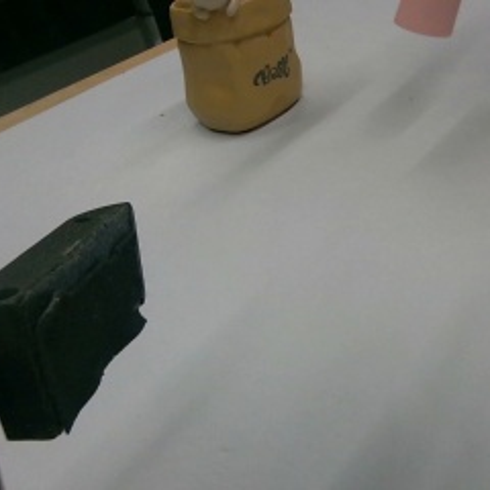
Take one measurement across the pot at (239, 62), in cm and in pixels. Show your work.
True size ~ 7.7 cm
Edge pixels: (184, 70), (297, 52)
Apparent size = sqrt((297 - 184)**2 + (70 - 52)**2) = 114 px
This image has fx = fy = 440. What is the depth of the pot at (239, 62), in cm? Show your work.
Depth = focal length * true size / apparent size = 440 * 7.7 / 114 = 29.7 cm
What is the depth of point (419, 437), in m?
0.14
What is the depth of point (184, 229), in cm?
23.7
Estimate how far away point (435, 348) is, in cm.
16.2
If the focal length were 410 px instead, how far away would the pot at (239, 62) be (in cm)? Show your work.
Depth = focal length * true size / apparent size = 410 * 7.7 / 114 = 27.7 cm
